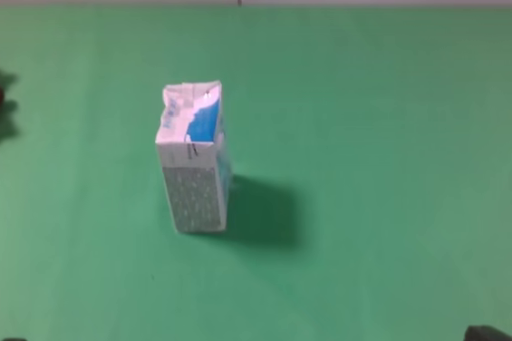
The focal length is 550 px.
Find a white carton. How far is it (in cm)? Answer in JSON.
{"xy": [190, 140], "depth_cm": 37.3}
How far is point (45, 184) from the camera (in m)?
0.497
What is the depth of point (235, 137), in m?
0.519
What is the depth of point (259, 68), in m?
0.576
